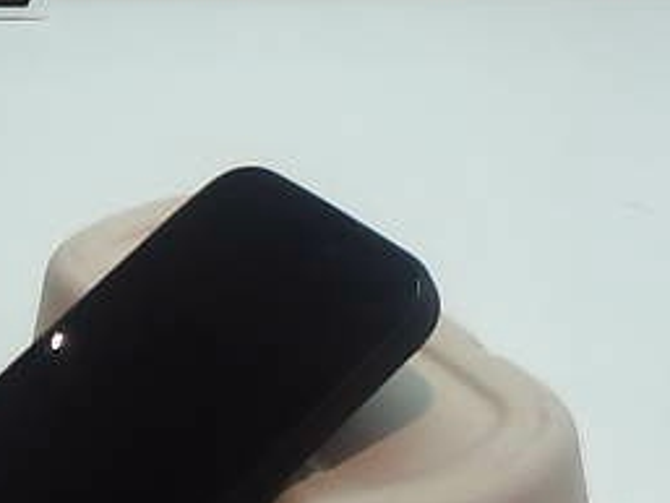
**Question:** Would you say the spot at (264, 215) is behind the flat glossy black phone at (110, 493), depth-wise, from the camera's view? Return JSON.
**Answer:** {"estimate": true}

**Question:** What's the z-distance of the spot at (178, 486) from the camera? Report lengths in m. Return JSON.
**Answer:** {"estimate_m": 0.25}

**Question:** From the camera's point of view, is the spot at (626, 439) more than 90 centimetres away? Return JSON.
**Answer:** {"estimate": false}

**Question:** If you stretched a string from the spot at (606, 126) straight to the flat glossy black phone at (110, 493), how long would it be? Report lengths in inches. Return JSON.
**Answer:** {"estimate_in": 14}

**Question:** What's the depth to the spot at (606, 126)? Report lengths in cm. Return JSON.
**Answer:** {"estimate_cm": 54}

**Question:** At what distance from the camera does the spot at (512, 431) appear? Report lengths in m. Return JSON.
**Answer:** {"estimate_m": 0.27}

